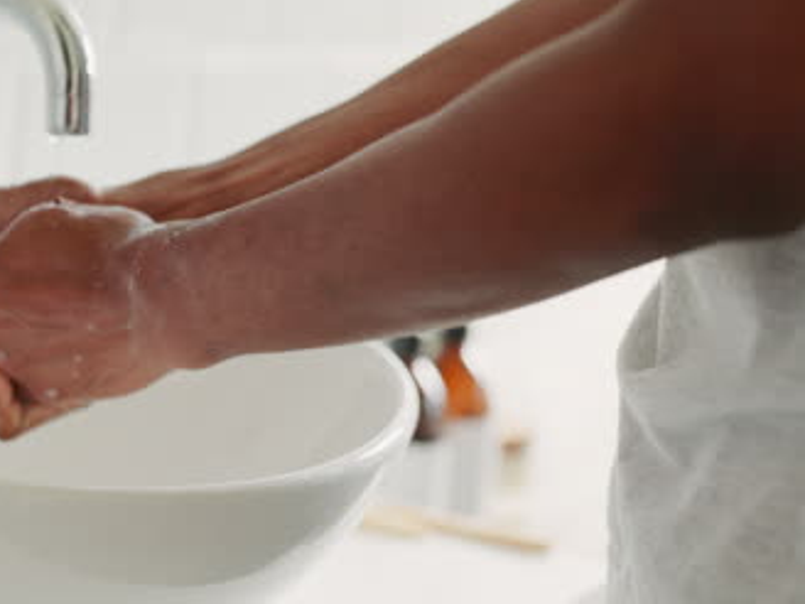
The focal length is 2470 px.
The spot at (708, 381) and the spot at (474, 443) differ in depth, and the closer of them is the spot at (708, 381).
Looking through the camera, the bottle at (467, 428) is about 200 centimetres away.
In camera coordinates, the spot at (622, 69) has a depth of 97 centimetres.
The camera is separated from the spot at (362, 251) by 102 centimetres.
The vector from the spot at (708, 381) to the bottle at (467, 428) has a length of 86 centimetres.
